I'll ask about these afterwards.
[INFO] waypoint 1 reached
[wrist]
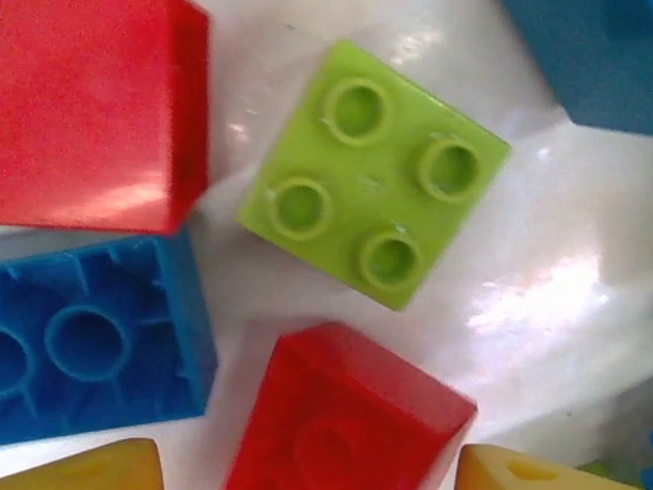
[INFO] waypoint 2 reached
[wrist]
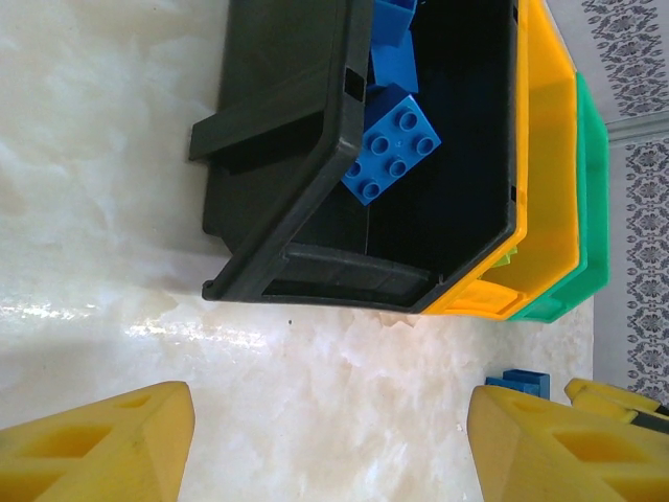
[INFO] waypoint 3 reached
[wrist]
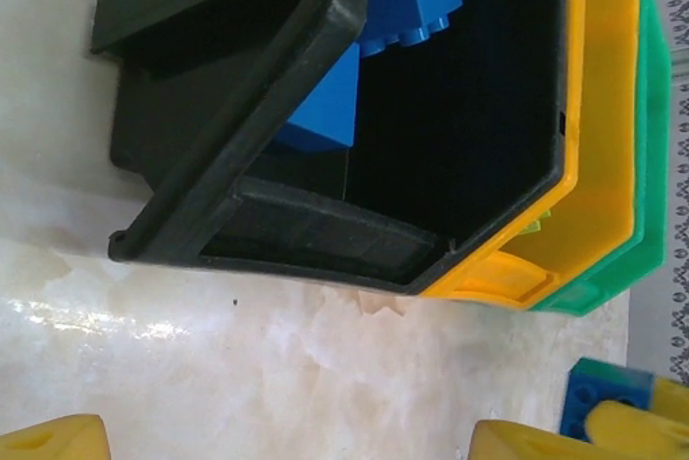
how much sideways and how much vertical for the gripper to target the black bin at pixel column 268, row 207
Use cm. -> 0.5 centimetres left; 2.7 centimetres up.
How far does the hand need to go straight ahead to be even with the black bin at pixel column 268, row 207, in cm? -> 4.4 centimetres.
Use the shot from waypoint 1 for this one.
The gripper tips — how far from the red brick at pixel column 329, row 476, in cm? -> 0.8 centimetres.
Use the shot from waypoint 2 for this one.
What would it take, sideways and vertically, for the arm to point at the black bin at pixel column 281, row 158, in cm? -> 1.5 centimetres left; 4.4 centimetres up.
